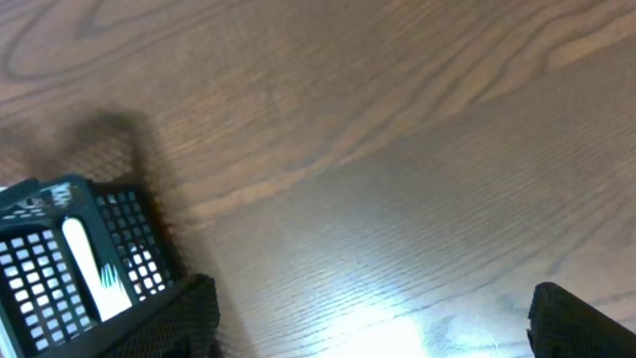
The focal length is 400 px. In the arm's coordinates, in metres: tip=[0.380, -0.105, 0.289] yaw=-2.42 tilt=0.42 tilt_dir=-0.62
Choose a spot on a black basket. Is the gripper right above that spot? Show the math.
Black basket: at (38, 292)
Spot straight below the gripper: (404, 193)
Error right in the picture ≈ -0.356 m
Error up in the picture ≈ -0.099 m
Picture right, in the arm's axes = (cos(yaw), sin(yaw)) = (cos(-2.42), sin(-2.42)) = (-0.751, -0.661)
Picture up, in the arm's axes = (-sin(yaw), cos(yaw)) = (0.661, -0.751)
Move = error right × picture right + error up × picture up = -0.356 × (-0.751, -0.661) + (-0.099) × (0.661, -0.751) = (0.202, 0.310) m
Target = tip + move = (0.380, -0.105) + (0.202, 0.310) = (0.582, 0.205) m
Length of the move = √(0.202² + 0.310²) = 0.370 m
Lined up (within 0.02 m)? 0.370 ≥ 0.02, so no
